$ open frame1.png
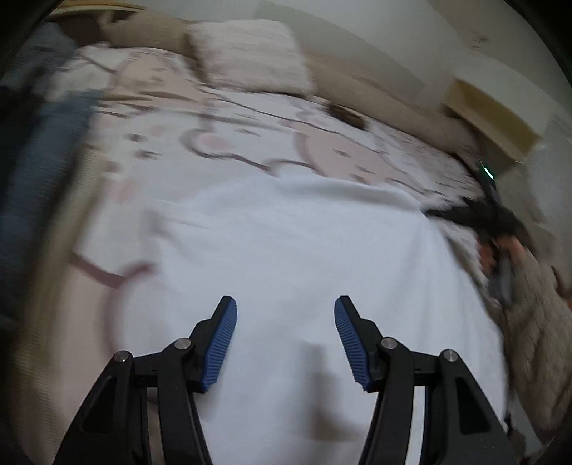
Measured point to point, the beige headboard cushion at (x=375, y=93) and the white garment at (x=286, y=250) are 1.023 m apart.
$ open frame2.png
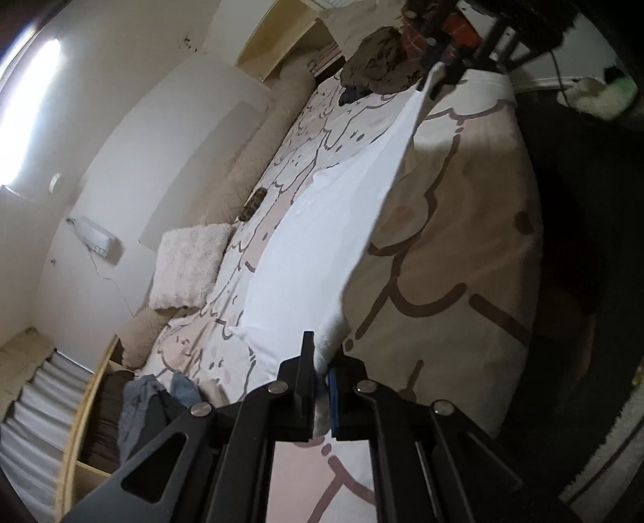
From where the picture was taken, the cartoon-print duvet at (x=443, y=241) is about 0.214 m away.
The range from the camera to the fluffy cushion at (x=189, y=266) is 0.887 m.
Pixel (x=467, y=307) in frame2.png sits 0.170 m from the camera.
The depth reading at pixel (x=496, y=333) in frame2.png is 0.143 m.
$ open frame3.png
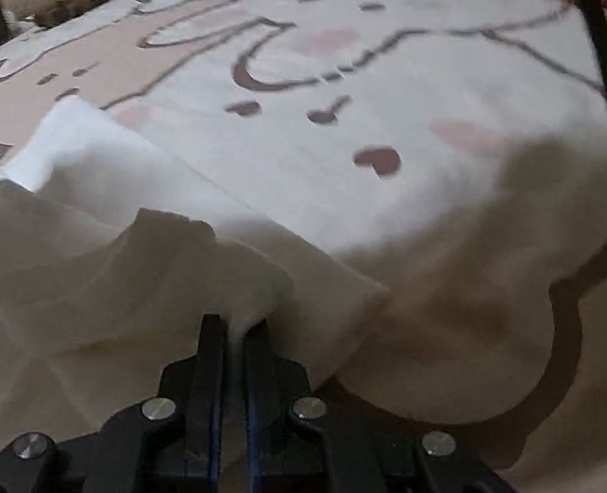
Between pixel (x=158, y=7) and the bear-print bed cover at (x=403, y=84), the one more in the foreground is the bear-print bed cover at (x=403, y=84).
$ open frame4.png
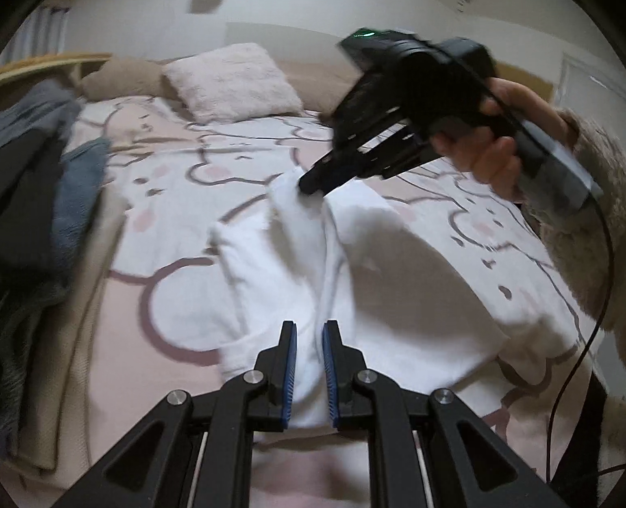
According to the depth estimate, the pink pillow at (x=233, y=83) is 0.595 m from the camera.
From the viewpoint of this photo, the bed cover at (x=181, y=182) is 0.325 m away.
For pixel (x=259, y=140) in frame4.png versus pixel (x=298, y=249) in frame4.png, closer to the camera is pixel (x=298, y=249) in frame4.png.
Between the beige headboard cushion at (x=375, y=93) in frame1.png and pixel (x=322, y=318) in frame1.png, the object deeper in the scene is the beige headboard cushion at (x=375, y=93) in frame1.png.
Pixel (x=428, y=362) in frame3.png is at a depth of 0.125 m.
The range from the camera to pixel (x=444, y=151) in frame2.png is 0.259 m.
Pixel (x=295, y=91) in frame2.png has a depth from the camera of 1.238 m.
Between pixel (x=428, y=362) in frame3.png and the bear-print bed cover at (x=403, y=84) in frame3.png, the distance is 0.180 m.
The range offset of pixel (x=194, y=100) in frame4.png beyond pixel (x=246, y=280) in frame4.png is 0.379 m.
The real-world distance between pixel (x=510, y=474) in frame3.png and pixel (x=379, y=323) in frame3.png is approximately 0.068 m.
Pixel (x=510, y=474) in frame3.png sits 0.098 m from the camera.
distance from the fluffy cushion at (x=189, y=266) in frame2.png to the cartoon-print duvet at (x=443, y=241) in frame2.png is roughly 0.924 m
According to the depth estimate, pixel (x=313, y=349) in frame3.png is 0.122 m from the camera.
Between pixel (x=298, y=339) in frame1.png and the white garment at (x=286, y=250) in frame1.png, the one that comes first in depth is pixel (x=298, y=339) in frame1.png.
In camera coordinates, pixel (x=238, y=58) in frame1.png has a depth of 0.452 m.
